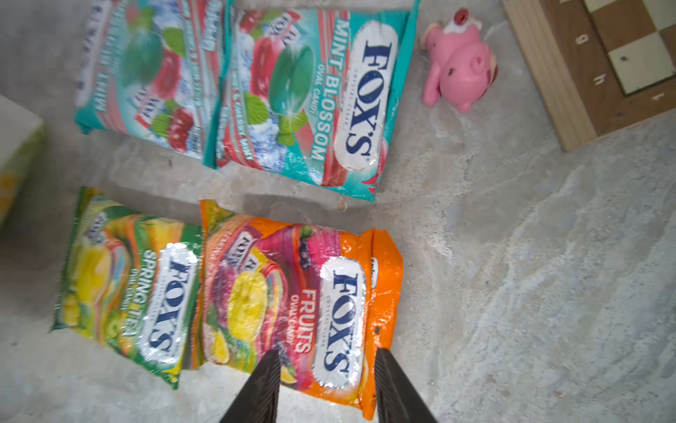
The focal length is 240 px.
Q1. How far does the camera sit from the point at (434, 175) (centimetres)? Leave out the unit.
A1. 18.8

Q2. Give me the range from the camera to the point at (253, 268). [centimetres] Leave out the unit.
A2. 18.0

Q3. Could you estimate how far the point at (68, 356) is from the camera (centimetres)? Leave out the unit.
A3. 25.9

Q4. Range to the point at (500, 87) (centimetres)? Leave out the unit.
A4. 17.9

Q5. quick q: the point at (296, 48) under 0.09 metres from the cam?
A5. no

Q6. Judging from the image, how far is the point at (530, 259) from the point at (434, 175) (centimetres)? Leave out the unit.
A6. 8.9

